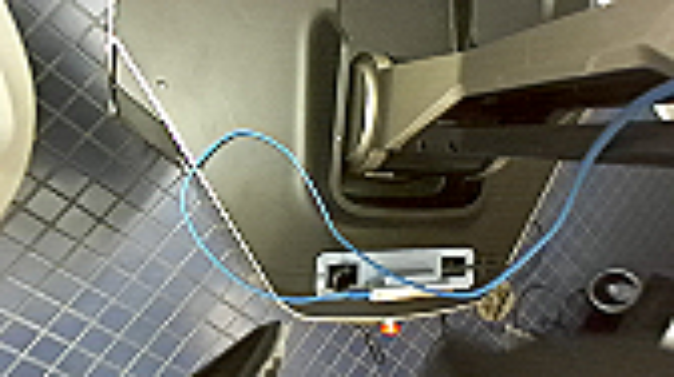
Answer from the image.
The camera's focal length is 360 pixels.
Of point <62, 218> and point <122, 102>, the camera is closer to point <122, 102>.
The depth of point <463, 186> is 471 mm.
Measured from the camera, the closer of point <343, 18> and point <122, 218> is point <343, 18>.
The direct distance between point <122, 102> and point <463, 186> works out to 418 mm.
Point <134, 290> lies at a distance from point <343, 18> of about 597 mm.
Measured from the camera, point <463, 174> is 411 mm away.
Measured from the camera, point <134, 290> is 674 mm away.
